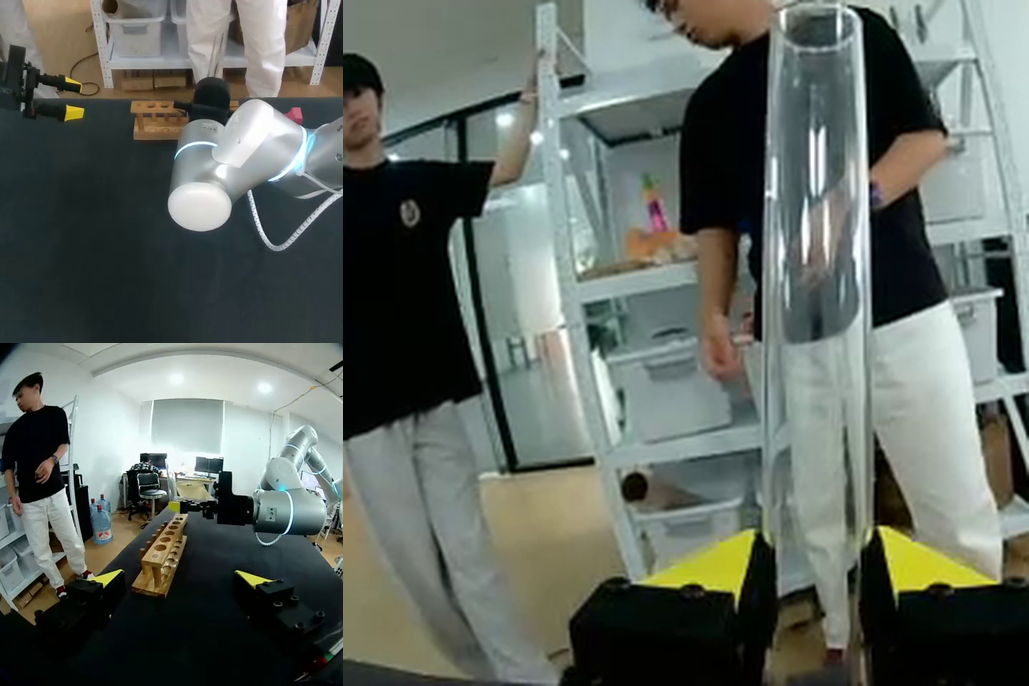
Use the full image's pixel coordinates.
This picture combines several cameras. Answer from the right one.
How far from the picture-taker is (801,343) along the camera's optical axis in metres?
0.107

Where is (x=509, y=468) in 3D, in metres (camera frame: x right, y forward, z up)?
(-1.160, 3.457, -0.785)

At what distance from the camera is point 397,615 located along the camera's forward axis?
5.885 feet

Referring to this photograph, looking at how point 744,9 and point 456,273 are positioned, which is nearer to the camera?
point 744,9

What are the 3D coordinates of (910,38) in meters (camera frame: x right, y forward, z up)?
(0.563, 1.284, 0.837)

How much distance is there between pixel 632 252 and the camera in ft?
4.558

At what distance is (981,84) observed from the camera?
115.7cm

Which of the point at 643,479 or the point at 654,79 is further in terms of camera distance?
the point at 654,79

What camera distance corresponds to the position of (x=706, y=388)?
1.360 meters

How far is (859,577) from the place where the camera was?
0.316 feet

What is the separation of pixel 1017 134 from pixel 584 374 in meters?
1.562

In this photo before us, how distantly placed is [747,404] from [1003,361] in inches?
28.31

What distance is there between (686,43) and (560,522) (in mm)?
2068

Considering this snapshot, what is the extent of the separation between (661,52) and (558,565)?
191.6 cm

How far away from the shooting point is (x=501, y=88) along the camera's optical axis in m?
3.183

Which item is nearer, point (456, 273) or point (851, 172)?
point (851, 172)

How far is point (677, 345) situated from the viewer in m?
1.340
